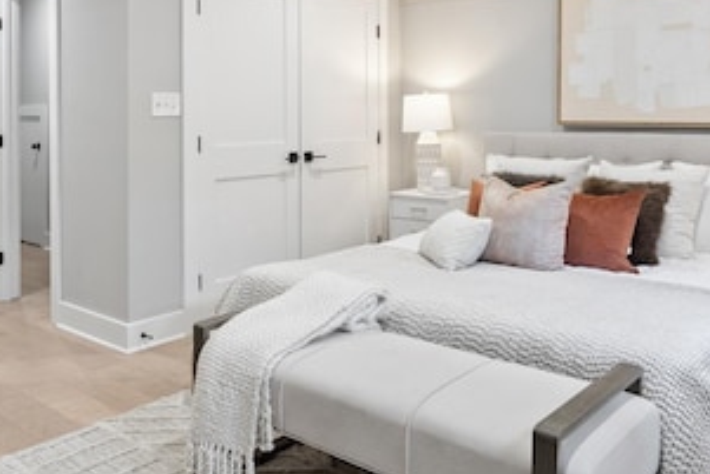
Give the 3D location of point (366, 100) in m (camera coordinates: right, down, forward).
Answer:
(0.09, -1.00, 4.97)

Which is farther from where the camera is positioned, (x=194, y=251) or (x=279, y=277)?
(x=194, y=251)

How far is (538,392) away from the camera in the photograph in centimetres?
190

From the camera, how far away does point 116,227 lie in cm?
380

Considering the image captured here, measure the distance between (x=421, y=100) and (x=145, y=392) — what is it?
2.58m

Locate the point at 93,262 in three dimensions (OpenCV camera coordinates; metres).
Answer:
(-1.42, 0.12, 4.00)

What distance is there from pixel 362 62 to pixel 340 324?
2908 mm

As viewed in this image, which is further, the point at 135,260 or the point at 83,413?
the point at 135,260

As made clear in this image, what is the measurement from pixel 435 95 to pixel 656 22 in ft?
5.16

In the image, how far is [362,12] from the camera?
481cm

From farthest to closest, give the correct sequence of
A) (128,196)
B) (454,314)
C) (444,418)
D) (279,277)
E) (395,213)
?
(395,213)
(128,196)
(279,277)
(454,314)
(444,418)

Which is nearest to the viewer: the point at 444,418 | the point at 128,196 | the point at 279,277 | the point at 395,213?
the point at 444,418

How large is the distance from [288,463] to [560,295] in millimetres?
1126

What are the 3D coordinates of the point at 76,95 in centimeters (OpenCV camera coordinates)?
(-155, -81, 396)

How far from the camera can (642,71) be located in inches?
152

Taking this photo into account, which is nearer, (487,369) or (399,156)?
(487,369)

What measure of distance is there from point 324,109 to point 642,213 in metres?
2.29

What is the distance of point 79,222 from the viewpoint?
13.3ft

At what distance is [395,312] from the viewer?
2.53m

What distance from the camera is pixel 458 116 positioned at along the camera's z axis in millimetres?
4869

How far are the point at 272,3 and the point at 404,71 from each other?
133cm

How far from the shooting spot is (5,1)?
15.3ft

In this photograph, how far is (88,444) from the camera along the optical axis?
2807 millimetres
